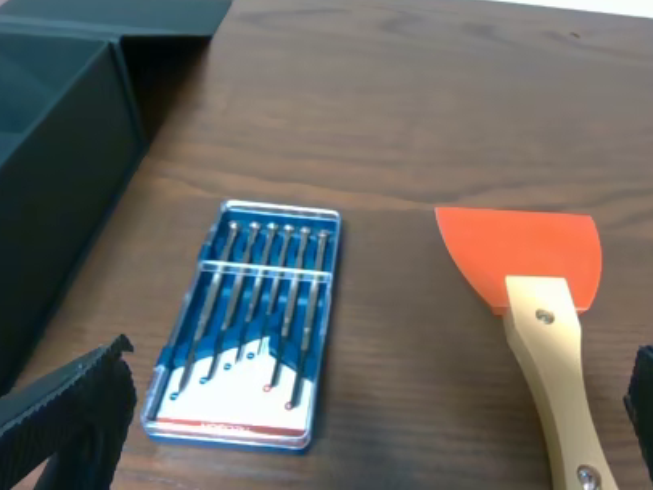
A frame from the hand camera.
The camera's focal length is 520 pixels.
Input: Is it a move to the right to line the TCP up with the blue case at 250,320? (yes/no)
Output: no
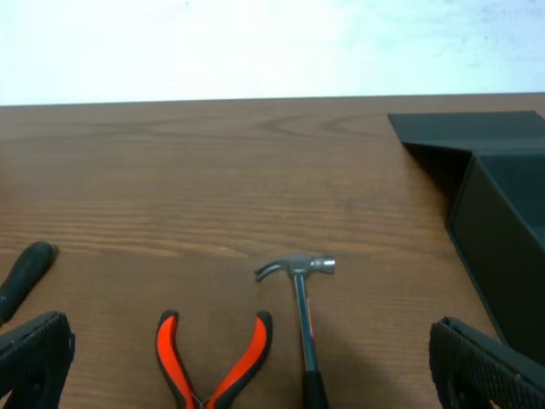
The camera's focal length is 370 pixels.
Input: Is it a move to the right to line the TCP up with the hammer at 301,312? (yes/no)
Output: yes
